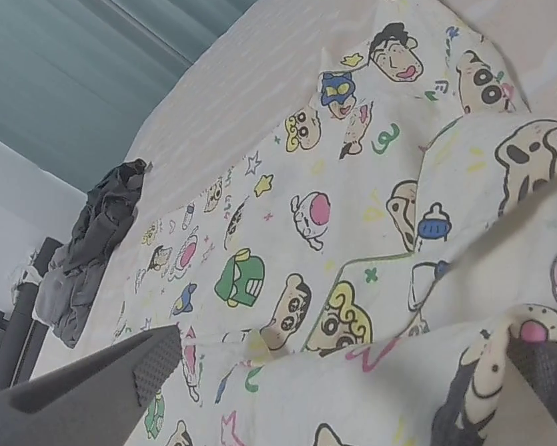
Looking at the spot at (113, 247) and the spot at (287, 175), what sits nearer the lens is the spot at (287, 175).
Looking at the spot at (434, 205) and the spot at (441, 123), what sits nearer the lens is the spot at (434, 205).
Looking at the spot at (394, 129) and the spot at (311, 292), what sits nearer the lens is the spot at (394, 129).
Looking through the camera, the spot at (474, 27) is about 18.0 cm away.
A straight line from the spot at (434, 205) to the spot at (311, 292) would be 10.3 cm long.
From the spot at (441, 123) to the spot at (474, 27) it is 7.4 cm.
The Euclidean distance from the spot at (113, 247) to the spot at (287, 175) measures 61.1 cm.
